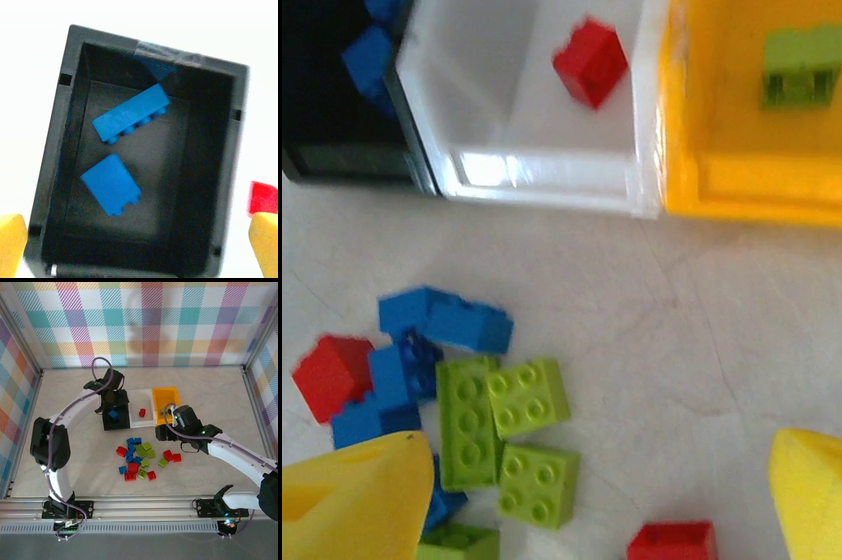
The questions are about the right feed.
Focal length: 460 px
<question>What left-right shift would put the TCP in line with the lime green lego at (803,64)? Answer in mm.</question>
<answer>88 mm right</answer>
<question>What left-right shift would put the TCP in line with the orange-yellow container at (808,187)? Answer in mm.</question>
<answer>84 mm right</answer>
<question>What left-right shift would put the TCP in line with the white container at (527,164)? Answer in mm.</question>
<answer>33 mm left</answer>
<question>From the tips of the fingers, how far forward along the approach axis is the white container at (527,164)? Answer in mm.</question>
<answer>156 mm</answer>
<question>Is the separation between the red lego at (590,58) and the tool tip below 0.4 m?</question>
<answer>yep</answer>
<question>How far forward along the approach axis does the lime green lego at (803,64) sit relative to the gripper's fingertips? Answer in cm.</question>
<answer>14.6 cm</answer>
